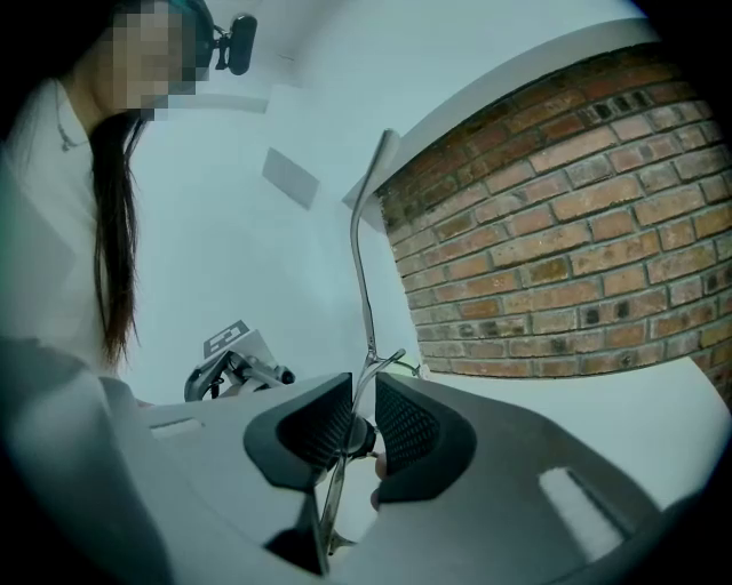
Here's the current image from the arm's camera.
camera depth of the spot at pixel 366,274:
56.1 cm
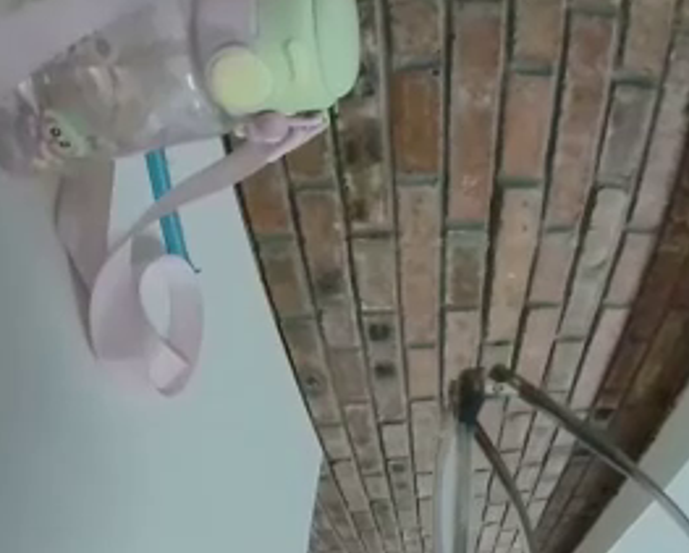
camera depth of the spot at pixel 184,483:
33.2 cm
